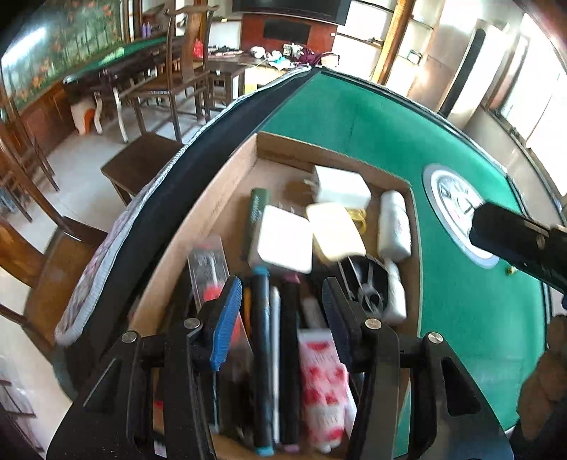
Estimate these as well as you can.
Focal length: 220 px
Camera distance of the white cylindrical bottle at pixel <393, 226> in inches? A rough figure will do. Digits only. 7
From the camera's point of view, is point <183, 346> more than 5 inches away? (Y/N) N
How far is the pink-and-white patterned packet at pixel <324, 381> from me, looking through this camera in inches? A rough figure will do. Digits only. 5
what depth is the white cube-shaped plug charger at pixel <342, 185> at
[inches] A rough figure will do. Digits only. 9
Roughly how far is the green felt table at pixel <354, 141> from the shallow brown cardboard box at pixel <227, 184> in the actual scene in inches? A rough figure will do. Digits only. 9
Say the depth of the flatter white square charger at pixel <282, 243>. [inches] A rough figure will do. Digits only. 7
